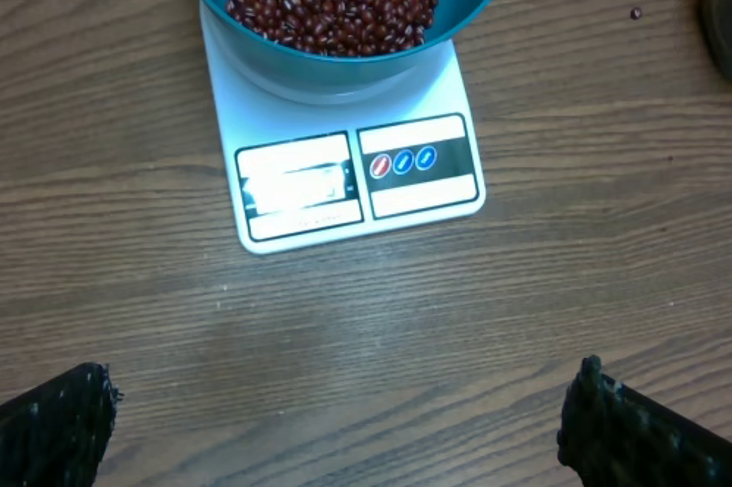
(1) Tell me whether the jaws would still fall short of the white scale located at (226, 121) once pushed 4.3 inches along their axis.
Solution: Yes
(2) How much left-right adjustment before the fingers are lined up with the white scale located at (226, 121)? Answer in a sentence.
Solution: Lining my fingers up with the white scale located at (226, 121) takes a sideways move of 7.1 centimetres to the left.
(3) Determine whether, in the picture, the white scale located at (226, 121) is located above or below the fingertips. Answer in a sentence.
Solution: The white scale located at (226, 121) appears above the fingertips in the picture.
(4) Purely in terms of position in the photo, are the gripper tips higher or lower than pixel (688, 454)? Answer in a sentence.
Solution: The gripper tips are higher in the photo.
